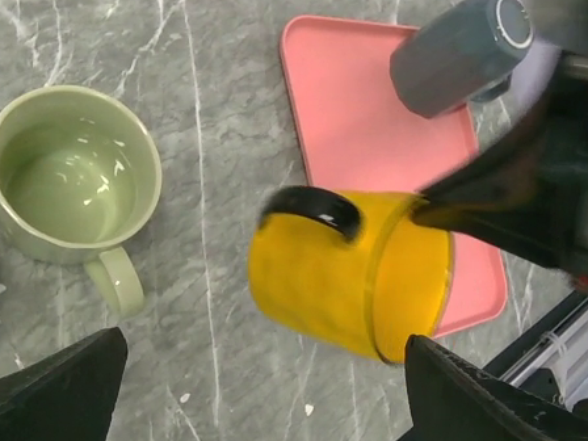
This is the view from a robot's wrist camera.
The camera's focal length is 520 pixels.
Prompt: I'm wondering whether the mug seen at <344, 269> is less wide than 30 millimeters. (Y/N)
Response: N.

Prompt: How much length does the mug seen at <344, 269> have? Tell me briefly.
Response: Best guess, 112 millimeters.

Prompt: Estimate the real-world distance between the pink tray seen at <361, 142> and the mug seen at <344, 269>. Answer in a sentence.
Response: They're about 277 millimeters apart.

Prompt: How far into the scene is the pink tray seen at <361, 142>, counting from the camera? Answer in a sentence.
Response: It's roughly 479 millimeters from the lens.

